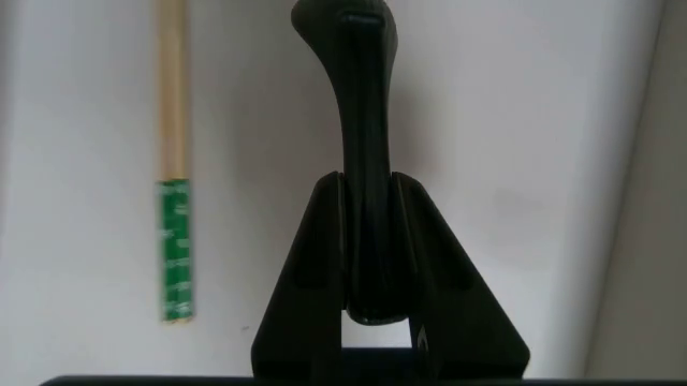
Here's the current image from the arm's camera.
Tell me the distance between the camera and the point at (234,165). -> 7.4 inches
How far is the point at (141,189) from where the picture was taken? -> 7.5 inches
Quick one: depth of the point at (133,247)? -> 7.5 inches
